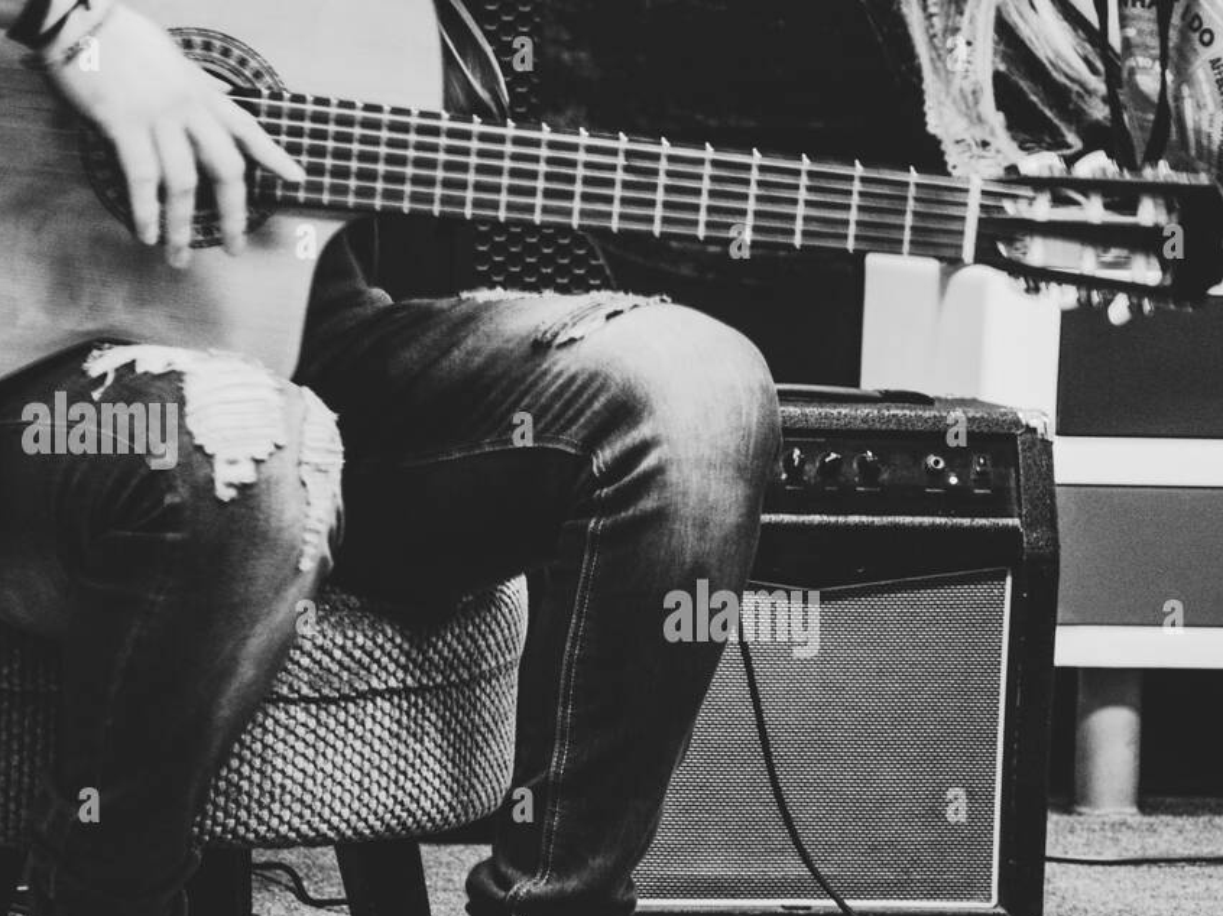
From the lens, the guitar amplifier is about 2.58 metres away.
Measured from the camera, the amplifier speaker grille is 2.57 metres away.
The camera's distance to the guitar string at (604, 143) comes out to 1.97 metres.
The 3D distance between the amplifier speaker grille at (852, 760) and the guitar amplifier at (875, 694) comes to 0.06 metres.
The real-world distance between the guitar string at (604, 143) and point (1002, 637) is approximately 0.74 metres.
